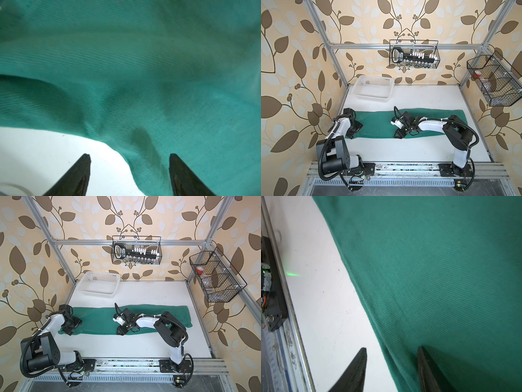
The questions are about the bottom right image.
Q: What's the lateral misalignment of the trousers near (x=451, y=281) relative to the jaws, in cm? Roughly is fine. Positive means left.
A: -5
